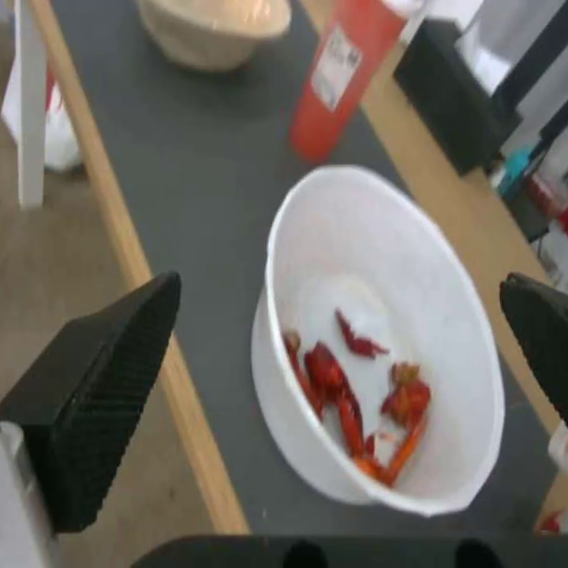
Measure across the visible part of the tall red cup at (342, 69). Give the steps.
True size ≈ 6.3 cm
Endpoints: (315, 55), (368, 84)
Size in pixels = √((368 - 315)² + (84 - 55)²) = 60 px
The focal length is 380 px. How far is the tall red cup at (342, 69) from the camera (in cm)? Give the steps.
Distance = focal length × true size / size in pixels = 380 × 6.3 / 60 = 39.9 cm
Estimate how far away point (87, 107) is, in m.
0.37
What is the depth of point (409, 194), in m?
0.59
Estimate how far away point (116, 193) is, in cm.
35.1
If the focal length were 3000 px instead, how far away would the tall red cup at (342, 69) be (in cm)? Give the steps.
Distance = focal length × true size / size in pixels = 3000 × 6.3 / 60 = 315.0 cm
